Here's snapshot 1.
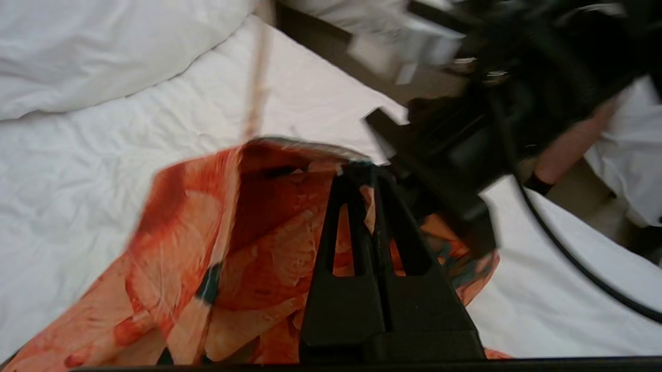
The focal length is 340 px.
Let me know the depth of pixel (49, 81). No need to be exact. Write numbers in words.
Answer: sixty-five centimetres
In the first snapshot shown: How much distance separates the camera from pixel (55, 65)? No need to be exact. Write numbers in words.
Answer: sixty-four centimetres
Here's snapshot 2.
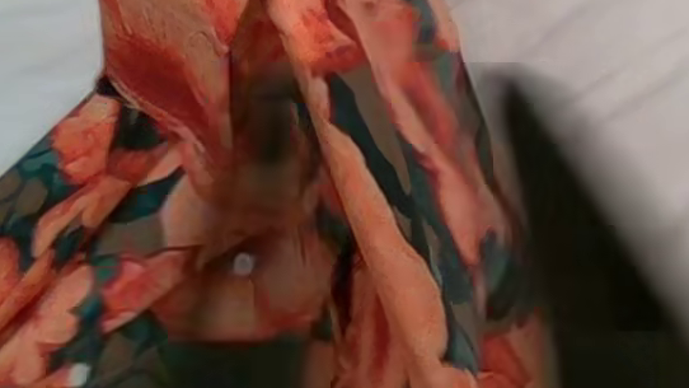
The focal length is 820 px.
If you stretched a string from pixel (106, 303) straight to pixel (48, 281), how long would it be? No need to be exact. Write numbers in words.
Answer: four centimetres
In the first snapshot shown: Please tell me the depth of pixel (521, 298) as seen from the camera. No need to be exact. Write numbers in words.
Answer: forty-seven centimetres
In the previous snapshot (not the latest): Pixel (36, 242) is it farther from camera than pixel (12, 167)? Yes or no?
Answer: no
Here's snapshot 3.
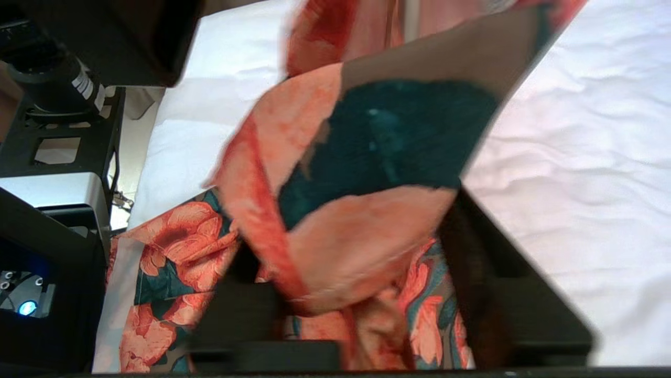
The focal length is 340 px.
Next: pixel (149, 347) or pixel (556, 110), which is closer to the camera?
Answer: pixel (149, 347)
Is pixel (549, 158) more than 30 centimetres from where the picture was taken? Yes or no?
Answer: yes
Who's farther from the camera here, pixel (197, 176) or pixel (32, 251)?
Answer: pixel (197, 176)
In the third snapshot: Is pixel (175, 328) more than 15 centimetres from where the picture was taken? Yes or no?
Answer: yes
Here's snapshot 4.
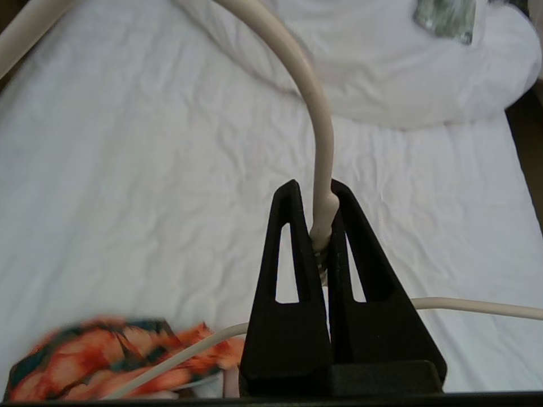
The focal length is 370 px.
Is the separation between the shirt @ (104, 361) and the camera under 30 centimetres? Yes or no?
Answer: no
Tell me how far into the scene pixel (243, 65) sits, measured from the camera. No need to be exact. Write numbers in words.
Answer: eighty-eight centimetres
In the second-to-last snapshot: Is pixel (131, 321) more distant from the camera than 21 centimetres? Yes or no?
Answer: yes
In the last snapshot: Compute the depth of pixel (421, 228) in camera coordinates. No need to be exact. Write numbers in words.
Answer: seventy-five centimetres
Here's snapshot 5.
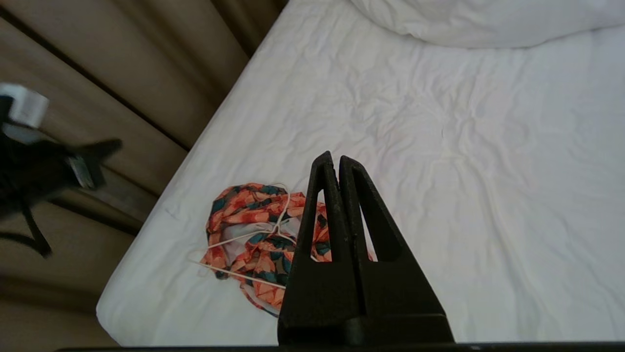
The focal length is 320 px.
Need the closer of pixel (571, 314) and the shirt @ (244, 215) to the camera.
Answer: pixel (571, 314)
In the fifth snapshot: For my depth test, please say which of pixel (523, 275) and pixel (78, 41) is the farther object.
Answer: pixel (78, 41)
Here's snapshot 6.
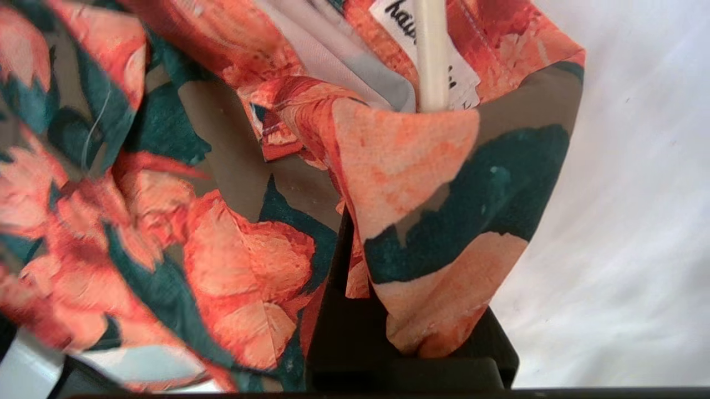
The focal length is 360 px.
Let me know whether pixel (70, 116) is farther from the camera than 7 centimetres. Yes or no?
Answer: yes
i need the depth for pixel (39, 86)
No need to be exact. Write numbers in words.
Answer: fifteen centimetres
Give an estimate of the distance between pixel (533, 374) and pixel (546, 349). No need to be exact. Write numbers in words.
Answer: two centimetres
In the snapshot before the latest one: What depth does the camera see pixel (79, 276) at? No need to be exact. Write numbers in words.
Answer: one hundred eighteen centimetres
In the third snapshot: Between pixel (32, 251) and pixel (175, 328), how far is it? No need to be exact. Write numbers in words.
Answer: seventeen centimetres
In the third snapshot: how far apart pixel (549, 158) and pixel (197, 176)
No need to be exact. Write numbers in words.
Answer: forty-five centimetres
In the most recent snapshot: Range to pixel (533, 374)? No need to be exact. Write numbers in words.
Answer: eighteen centimetres
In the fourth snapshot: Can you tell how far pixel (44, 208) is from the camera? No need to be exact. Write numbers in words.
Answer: fifty-nine centimetres
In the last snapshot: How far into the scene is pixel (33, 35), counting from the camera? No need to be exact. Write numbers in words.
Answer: fifteen centimetres
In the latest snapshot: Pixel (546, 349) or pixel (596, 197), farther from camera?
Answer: pixel (546, 349)
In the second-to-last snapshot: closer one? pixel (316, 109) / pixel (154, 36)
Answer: pixel (316, 109)
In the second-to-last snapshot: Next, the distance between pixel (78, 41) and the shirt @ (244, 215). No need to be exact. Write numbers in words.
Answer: seventy-nine centimetres
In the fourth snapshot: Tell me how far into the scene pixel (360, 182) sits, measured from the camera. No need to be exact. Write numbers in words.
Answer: seventy-eight centimetres
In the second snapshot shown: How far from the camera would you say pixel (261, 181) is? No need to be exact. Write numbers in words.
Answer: forty-seven centimetres
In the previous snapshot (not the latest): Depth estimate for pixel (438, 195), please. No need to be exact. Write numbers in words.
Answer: sixty-seven centimetres
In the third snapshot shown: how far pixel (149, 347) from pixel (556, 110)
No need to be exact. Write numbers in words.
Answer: fifty-five centimetres
